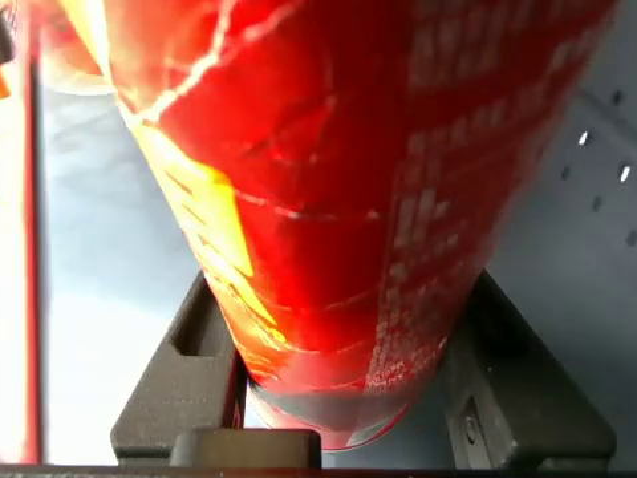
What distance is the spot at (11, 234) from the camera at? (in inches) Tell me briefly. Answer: Measured from the camera, the spot at (11, 234) is 9.7 inches away.
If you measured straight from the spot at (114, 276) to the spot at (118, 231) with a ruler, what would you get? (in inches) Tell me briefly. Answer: Between the spot at (114, 276) and the spot at (118, 231), the distance is 1.1 inches.
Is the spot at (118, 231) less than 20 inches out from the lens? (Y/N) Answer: Y
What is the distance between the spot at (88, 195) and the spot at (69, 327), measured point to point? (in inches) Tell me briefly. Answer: The distance from the spot at (88, 195) to the spot at (69, 327) is 3.3 inches.
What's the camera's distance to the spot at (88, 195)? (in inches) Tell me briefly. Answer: Seen from the camera, the spot at (88, 195) lies at a depth of 10.2 inches.
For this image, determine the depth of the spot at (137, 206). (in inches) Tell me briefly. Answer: In this image, the depth of the spot at (137, 206) is roughly 10.0 inches.
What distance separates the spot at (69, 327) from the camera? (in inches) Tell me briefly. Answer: The depth of the spot at (69, 327) is 8.5 inches.
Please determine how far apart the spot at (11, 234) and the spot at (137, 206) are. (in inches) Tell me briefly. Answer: The estimated distance from the spot at (137, 206) to the spot at (11, 234) is 2.9 inches.
